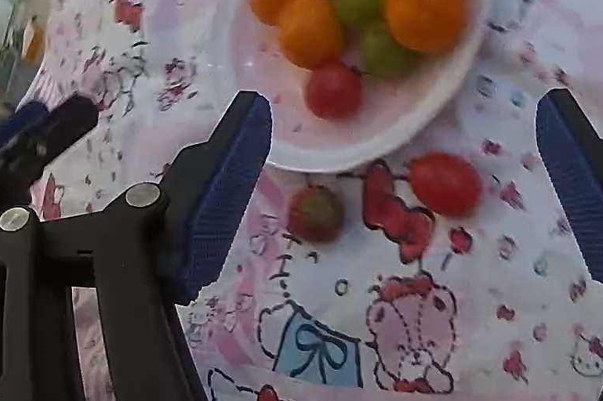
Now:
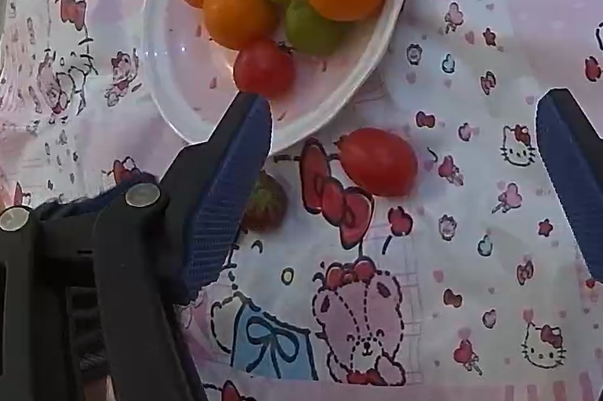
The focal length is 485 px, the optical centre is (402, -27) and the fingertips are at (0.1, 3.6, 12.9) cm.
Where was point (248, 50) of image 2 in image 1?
[319, 70]
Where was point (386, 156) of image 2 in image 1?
[452, 179]
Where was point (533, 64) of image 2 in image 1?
[597, 102]
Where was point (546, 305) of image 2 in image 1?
[595, 320]
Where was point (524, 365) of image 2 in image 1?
[571, 374]
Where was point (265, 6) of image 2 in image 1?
[340, 30]
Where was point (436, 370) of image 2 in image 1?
[484, 379]
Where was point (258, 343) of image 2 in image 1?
[306, 350]
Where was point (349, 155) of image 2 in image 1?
[416, 177]
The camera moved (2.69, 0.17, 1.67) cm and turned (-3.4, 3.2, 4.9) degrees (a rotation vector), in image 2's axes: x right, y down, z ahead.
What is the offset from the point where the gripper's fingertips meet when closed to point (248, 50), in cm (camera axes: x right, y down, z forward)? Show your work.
Same point in image 1: (319, 70)
Lens distortion: too large to triangulate
Depth by eye ≈ 25.0 cm
Right of the camera ≈ -8.3 cm
Down from the camera ≈ 4.1 cm
From the fingertips = (right, down, depth) − fingertips = (-8.3, 4.1, 25.0) − (0.1, 3.6, 12.9) = (-8.4, 0.5, 12.1) cm
If I closed now, would that point be between the fingertips? no
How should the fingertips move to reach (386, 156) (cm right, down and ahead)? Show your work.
Same point in image 1: (452, 179)
Lens distortion: too large to triangulate
Depth by eye ≈ 19.4 cm
Right of the camera ≈ -0.7 cm
Down from the camera ≈ 7.7 cm
From the fingertips = (right, down, depth) − fingertips = (-0.7, 7.7, 19.4) − (0.1, 3.6, 12.9) = (-0.8, 4.1, 6.5) cm
If I closed now, would that point be between the fingertips? no
